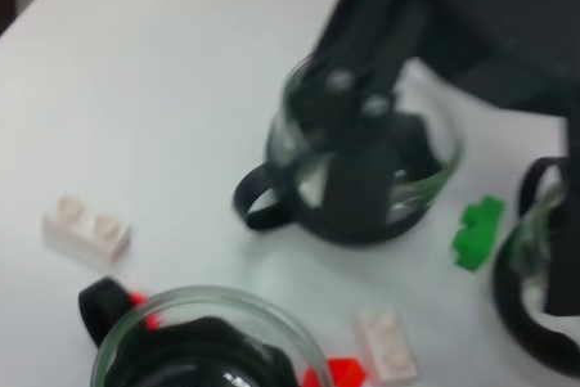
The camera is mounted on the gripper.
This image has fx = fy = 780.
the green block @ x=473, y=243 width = 14 mm
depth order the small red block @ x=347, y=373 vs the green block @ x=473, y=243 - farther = the green block
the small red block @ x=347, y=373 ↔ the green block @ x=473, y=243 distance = 89 mm
